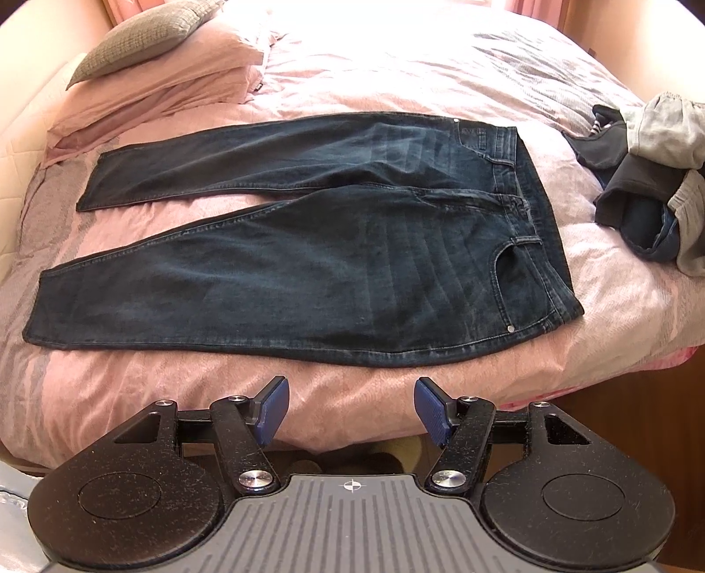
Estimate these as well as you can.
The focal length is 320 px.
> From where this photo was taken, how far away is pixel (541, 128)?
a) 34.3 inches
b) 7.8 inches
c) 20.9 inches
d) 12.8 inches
c
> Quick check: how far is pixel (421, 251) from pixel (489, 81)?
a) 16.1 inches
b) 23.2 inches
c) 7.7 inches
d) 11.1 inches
b
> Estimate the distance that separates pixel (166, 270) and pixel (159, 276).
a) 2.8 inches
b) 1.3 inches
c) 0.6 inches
c
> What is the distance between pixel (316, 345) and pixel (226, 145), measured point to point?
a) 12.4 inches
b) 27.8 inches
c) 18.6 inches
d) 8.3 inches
c
